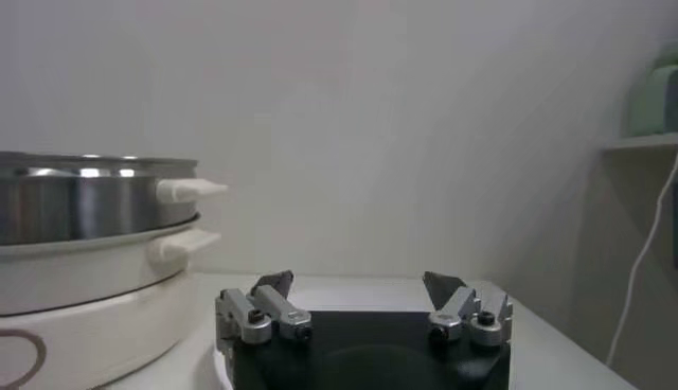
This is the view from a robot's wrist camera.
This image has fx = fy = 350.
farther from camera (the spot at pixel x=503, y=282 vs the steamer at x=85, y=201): The spot at pixel x=503, y=282
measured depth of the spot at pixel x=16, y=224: 27.3 centimeters
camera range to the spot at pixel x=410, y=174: 69.1 centimeters
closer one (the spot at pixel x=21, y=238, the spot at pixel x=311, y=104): The spot at pixel x=21, y=238
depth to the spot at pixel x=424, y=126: 68.2 centimeters
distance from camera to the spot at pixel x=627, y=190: 70.1 centimeters
